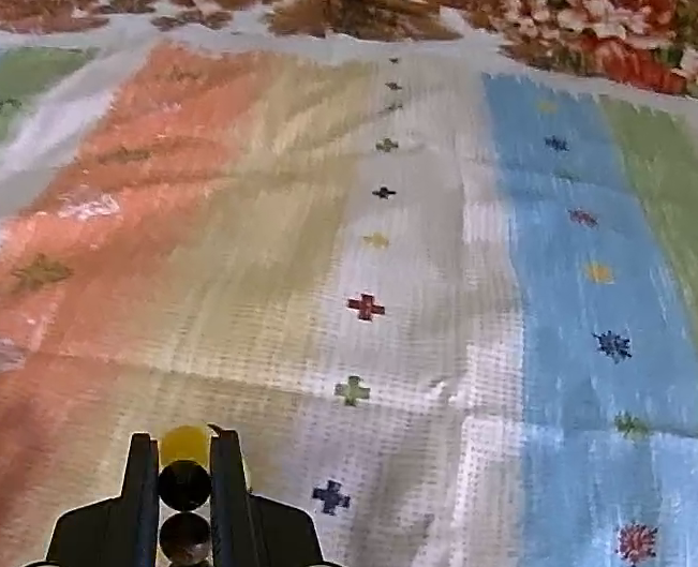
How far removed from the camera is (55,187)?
42.5cm

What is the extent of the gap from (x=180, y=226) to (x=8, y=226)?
11.7cm

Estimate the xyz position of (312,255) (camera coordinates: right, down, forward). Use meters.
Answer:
(-0.021, -0.016, 0.383)

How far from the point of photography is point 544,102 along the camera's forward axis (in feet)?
1.88

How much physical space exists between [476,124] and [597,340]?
241 millimetres

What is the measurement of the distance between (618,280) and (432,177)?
14.6cm

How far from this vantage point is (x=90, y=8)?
0.72 m

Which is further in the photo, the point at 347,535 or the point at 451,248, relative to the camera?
the point at 451,248

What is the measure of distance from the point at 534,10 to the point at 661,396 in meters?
0.56

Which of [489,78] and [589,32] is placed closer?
[489,78]

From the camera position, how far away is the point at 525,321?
34.9 cm

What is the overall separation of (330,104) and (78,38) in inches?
12.58

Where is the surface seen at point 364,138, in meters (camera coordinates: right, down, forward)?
(0.014, -0.109, 0.492)

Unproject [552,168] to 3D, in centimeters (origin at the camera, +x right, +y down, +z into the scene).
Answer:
(16.0, -8.7, 48.8)

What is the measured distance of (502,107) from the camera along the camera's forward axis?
55.6cm

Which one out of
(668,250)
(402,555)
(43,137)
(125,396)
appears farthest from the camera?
(43,137)

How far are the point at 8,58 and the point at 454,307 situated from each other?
0.55m

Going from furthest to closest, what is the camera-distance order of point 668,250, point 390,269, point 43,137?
point 43,137 > point 668,250 > point 390,269

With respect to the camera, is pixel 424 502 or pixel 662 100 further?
pixel 662 100

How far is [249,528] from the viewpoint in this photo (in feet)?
0.29

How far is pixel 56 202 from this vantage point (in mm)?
412

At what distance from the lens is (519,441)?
293 mm

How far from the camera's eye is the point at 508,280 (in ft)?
1.23
